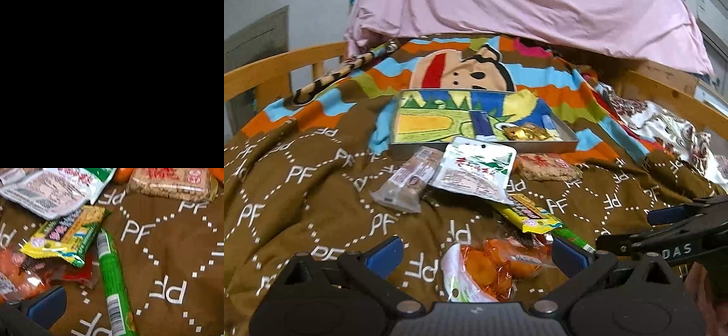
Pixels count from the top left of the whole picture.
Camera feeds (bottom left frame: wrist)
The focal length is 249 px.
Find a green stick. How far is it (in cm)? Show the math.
Position in the image: (116, 291)
Opposite edges: (104, 295), (125, 290)
Size in pixels = √((125 − 104)² + (295 − 290)²) = 22 px
Physical size ≈ 1.8 cm
Depth = focal length × physical size / size in pixels = 249 × 1.8 / 22 = 20.4 cm
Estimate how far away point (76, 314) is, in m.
0.20
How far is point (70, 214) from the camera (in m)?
0.25
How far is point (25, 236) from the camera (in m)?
0.24
